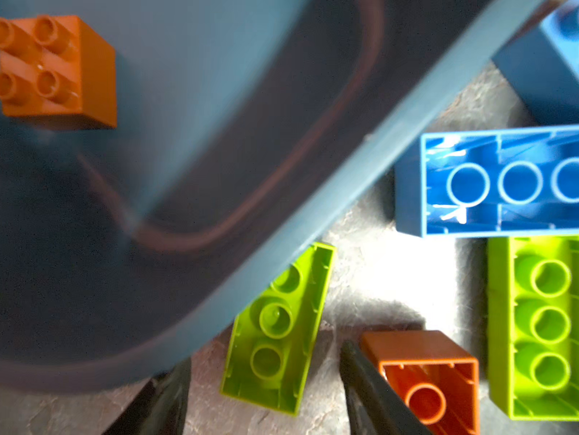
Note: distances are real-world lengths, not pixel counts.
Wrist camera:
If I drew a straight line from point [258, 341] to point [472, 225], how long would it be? roughly 0.088 m
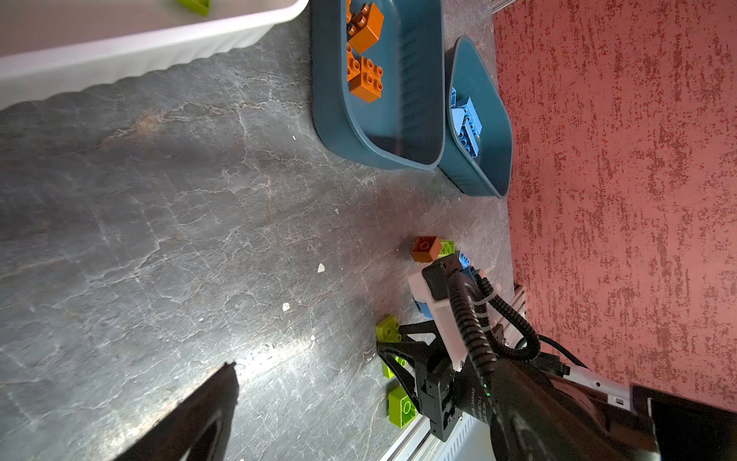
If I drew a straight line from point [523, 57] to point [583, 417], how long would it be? roughly 0.785 m
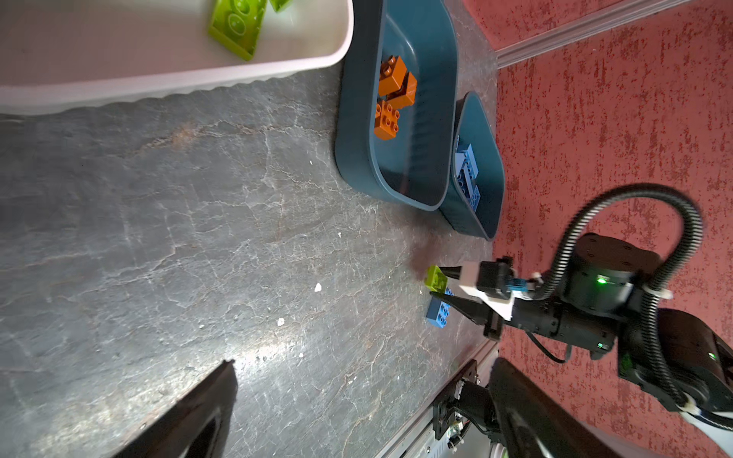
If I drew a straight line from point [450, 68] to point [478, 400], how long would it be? roughly 0.532 m
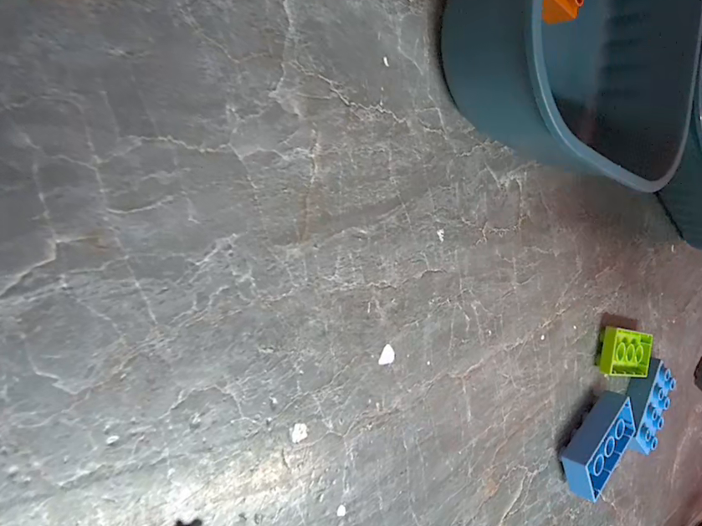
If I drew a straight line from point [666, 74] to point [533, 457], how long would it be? roughly 0.234 m
